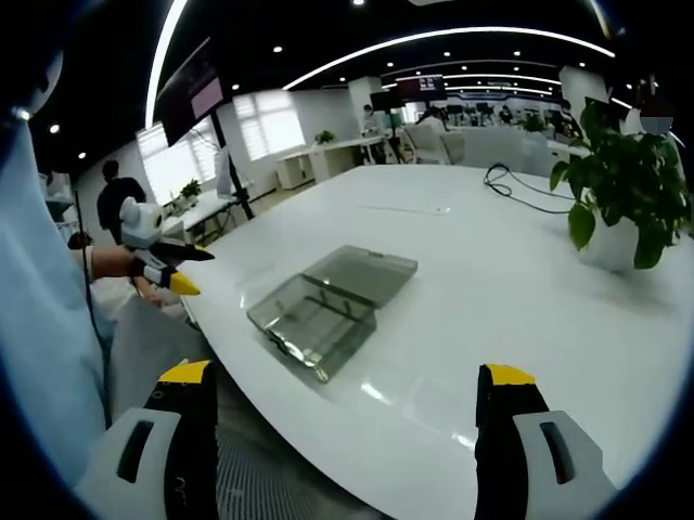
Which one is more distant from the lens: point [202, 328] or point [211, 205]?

Point [211, 205].

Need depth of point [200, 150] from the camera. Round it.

About 354 centimetres.

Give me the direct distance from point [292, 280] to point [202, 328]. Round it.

About 22 centimetres.

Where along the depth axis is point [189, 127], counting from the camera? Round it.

About 73 centimetres.

